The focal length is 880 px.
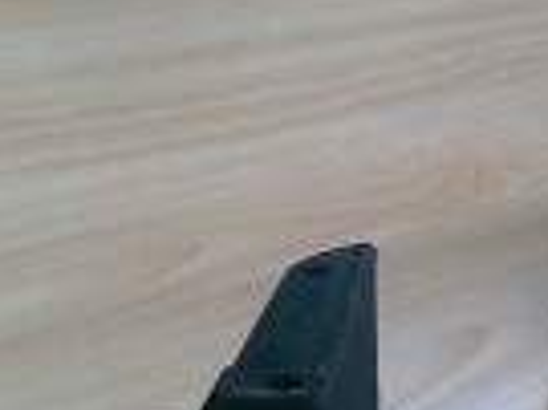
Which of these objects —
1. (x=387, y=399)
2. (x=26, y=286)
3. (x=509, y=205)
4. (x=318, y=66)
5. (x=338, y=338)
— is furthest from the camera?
(x=318, y=66)

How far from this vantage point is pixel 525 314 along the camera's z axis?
0.875 feet

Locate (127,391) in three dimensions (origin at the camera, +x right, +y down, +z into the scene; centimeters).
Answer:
(-3.8, 5.0, 24.5)

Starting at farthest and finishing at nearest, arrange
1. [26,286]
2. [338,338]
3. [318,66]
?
[318,66] > [26,286] > [338,338]

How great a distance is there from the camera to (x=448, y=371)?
0.250 meters

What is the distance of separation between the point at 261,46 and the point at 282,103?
0.037 metres

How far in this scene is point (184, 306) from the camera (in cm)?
26.6

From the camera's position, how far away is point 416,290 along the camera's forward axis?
273 millimetres

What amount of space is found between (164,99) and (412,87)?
0.094m

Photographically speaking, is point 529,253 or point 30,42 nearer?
point 529,253

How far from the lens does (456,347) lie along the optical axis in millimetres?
257

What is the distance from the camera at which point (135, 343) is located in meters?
0.257

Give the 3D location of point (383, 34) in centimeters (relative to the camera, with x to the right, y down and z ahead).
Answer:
(4.7, -7.2, 37.5)

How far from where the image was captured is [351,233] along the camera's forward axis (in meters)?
0.291

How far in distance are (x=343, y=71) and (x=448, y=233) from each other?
0.095m

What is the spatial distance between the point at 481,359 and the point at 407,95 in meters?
0.129

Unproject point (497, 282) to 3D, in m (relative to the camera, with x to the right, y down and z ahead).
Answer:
(0.072, 0.025, 0.276)

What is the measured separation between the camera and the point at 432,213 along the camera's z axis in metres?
0.299

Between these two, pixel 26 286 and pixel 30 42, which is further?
pixel 30 42

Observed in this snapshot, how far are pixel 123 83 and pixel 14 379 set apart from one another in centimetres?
13.1

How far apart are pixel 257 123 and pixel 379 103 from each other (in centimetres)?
4.8

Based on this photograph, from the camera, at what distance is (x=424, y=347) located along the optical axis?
257mm

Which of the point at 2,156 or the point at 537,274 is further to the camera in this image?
the point at 2,156
